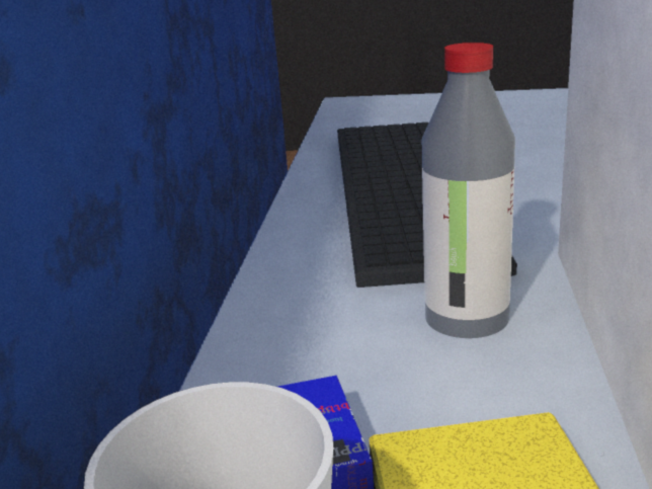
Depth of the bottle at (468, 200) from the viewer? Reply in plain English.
47.3cm.
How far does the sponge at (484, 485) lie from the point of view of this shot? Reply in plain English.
34.8cm or so.
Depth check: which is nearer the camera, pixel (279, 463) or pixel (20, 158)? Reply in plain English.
Looks like pixel (279, 463).
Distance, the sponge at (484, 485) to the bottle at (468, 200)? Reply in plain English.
About 19.0cm.
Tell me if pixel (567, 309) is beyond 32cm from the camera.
Yes
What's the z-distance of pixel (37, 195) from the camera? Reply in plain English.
I'd say 46.0cm.
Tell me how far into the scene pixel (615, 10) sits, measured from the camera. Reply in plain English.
Maybe 42.4cm.
